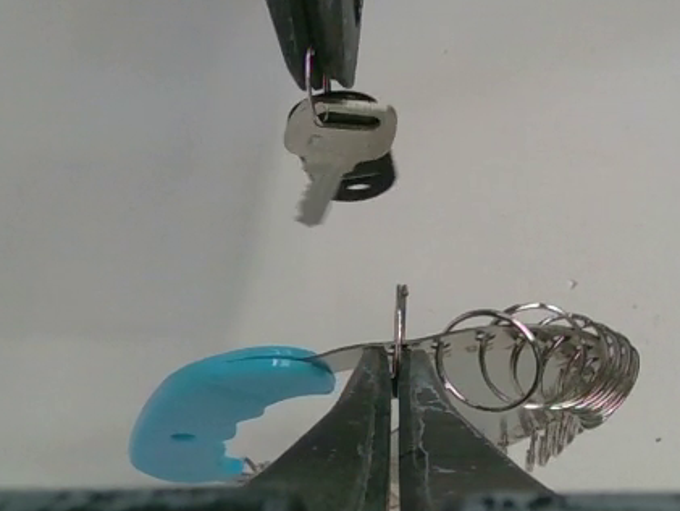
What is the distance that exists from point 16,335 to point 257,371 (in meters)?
0.258

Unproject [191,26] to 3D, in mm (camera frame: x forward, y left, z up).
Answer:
(451, 91, 142)

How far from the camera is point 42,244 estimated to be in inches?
15.63

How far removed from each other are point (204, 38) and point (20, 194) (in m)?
0.143

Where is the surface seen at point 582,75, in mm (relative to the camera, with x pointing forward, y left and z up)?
(350, -124, 92)

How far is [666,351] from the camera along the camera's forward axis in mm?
272

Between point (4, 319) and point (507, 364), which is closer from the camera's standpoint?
point (507, 364)

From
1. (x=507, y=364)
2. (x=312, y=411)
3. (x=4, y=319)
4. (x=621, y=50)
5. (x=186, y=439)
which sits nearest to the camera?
(x=507, y=364)

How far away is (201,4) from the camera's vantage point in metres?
0.459

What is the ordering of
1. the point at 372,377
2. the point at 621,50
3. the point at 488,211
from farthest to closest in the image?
the point at 621,50
the point at 488,211
the point at 372,377

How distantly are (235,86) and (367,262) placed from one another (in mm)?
149

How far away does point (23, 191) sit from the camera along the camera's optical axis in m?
0.421

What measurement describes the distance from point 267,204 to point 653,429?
0.213 m

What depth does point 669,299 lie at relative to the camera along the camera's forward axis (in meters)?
0.282

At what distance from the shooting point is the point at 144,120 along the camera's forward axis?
16.61 inches

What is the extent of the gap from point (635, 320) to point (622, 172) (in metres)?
0.076

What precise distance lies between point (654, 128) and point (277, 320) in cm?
20.2

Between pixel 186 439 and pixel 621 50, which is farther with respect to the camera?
pixel 621 50

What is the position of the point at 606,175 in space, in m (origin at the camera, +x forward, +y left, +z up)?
(0.319, -0.126, 0.038)

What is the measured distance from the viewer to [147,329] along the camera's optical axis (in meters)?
0.350

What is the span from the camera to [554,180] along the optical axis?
1.068ft

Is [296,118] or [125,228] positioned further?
[125,228]

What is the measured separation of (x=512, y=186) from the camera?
33.0cm
